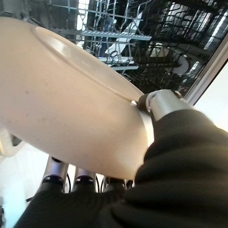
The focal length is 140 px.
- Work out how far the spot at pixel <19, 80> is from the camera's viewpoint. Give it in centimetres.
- The depth is 6.8 cm.
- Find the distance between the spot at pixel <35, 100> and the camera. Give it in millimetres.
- Its depth is about 69 mm.
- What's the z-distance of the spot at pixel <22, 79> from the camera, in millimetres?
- Looks like 69 mm.
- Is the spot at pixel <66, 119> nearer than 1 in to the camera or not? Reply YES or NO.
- NO
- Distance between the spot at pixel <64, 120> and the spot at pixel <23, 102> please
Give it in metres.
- Estimated: 0.022 m.
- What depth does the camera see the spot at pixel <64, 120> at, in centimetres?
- Close to 7.3 cm.
